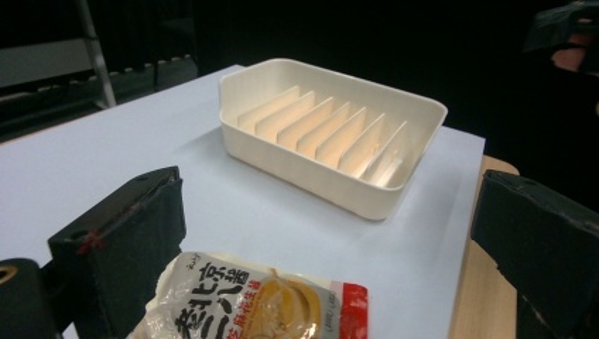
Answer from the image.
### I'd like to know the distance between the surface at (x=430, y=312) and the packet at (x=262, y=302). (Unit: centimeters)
13.1

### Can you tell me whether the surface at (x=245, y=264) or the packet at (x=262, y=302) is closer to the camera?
packet at (x=262, y=302)

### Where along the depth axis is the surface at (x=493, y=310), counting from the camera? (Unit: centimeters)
26.5

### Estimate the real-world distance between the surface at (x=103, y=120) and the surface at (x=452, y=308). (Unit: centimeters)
46.9

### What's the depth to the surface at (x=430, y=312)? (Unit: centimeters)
23.5

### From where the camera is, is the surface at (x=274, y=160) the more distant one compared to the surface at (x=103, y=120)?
No.

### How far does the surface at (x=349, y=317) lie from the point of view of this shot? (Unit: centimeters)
21.8

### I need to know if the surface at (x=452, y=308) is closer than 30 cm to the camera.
Yes.

